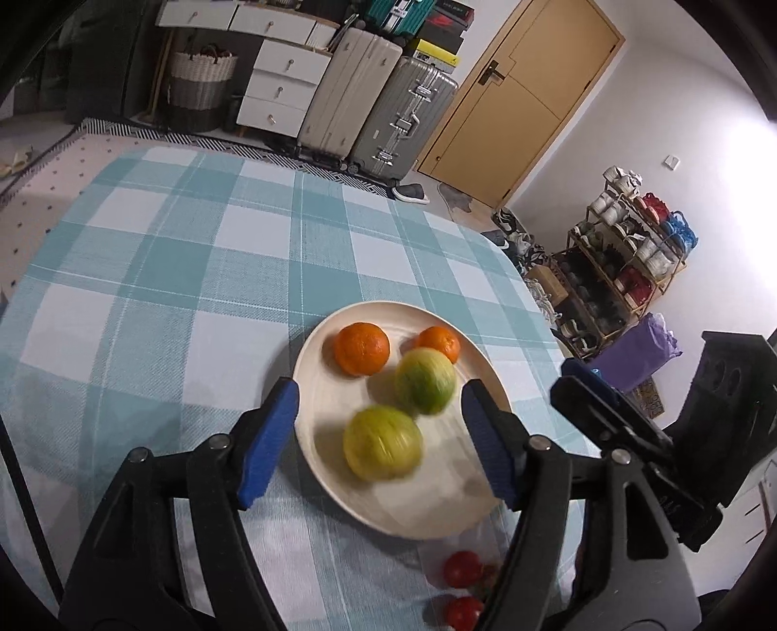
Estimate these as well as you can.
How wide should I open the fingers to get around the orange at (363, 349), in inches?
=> 1.7 inches
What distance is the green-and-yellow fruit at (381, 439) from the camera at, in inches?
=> 6.3 inches
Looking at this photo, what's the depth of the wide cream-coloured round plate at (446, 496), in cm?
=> 19.9 centimetres
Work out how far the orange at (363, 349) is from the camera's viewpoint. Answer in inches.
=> 8.6 inches
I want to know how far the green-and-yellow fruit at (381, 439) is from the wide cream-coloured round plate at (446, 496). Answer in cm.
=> 9.8 centimetres
